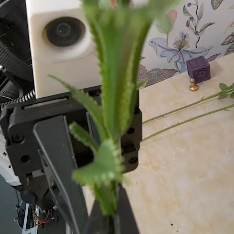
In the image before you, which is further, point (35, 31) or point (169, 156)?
point (169, 156)

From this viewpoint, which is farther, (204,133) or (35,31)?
(204,133)

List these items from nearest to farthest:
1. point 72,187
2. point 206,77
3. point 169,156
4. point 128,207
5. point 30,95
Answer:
point 128,207 → point 72,187 → point 30,95 → point 169,156 → point 206,77

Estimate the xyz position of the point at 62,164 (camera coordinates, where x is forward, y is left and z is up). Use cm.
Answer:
(12.1, 2.9, -2.3)

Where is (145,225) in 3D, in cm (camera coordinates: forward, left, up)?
(51.5, -6.1, -21.3)

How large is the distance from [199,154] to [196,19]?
1.395ft

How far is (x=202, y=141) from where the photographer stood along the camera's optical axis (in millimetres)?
587

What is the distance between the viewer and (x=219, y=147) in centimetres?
56.3

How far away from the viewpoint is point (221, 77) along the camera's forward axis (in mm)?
694

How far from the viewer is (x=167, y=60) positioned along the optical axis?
801 mm

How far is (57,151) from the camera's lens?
12.5 centimetres

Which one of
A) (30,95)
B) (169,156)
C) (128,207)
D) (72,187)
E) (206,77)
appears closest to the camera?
(128,207)

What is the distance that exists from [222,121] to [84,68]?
0.563 m

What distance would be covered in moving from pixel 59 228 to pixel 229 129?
481 millimetres

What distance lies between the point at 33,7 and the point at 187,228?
0.501 metres

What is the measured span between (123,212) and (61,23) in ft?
0.258

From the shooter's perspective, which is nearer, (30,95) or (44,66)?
(44,66)

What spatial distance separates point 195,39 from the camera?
0.765 metres

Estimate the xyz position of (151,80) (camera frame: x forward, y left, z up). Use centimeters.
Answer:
(84.3, -13.2, 13.9)

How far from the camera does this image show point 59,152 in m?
0.125

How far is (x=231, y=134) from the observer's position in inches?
22.54

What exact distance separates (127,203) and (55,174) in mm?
45

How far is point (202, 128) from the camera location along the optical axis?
0.610m
